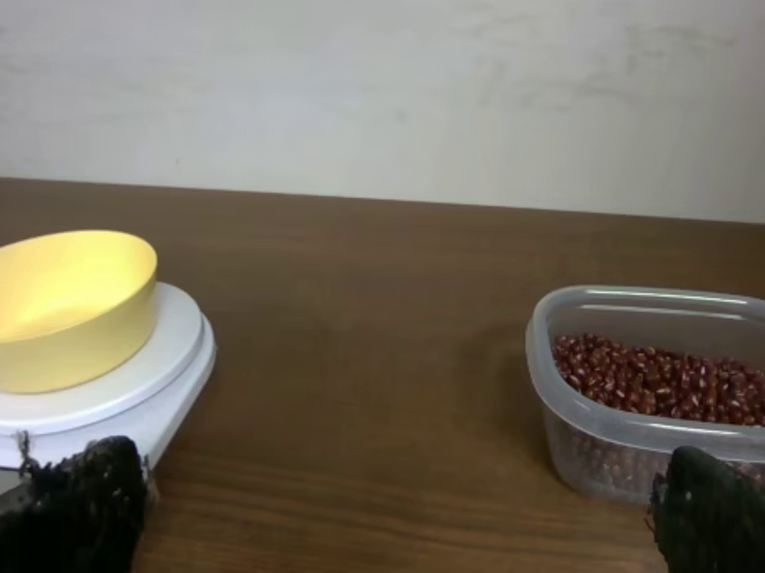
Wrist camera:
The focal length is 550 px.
Does the white scale at (169, 364) lie left or right of the jaws?
=> Left
Am I, at my fingertips, closer than 0.75 m to the pale yellow bowl at (37, 305)? Yes or no?
=> Yes
How far forward, along the gripper's axis, is the white scale at (169, 364) from the tips of the jaws?
=> ~0.196 m
